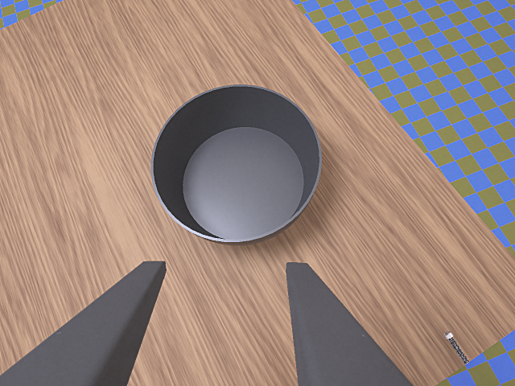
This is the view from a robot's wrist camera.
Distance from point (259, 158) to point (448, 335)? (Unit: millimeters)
Approximately 195 mm

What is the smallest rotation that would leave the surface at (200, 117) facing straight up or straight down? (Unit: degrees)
Approximately 83°

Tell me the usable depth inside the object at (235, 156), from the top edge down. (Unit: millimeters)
Approximately 49 mm

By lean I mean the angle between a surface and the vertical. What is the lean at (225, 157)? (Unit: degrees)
Approximately 90°

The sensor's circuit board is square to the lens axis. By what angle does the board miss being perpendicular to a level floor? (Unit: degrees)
Approximately 71°

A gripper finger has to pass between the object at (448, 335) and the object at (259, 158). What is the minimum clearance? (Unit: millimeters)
Approximately 133 mm

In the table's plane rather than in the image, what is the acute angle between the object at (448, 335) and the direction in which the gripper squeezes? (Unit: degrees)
Approximately 62°

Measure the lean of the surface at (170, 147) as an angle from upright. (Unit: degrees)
Approximately 6°

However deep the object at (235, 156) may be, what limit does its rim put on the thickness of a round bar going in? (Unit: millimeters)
Approximately 119 mm

